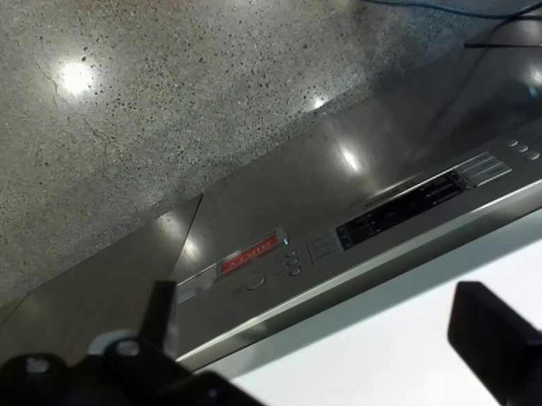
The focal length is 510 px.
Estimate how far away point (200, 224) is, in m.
0.892
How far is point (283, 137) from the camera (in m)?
1.180
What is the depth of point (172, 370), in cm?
10.7
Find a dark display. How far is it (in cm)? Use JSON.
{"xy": [441, 189], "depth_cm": 44.8}
